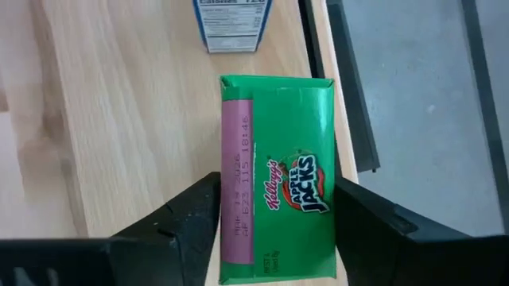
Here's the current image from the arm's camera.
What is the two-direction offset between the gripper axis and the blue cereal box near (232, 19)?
Left: 2.2 centimeters, up: 7.0 centimeters.
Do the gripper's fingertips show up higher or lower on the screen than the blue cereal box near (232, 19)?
Lower.
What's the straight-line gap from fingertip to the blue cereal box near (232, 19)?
10.2 centimeters.
